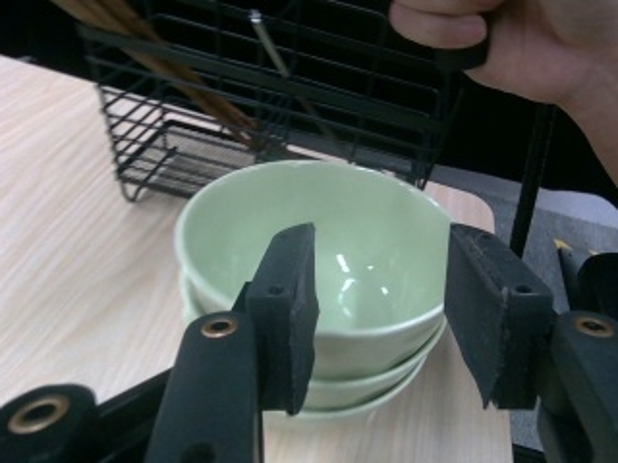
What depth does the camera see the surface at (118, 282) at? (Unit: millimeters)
The depth is 272 mm.
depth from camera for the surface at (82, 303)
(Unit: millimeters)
The depth is 258 mm.
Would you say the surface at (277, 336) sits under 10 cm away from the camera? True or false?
true
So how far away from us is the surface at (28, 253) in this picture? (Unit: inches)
The camera is 10.9 in from the surface at (28, 253).
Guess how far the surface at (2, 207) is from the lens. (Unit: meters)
Looks like 0.301 m.
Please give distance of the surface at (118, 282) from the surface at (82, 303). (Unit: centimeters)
My estimate is 2.3 cm.
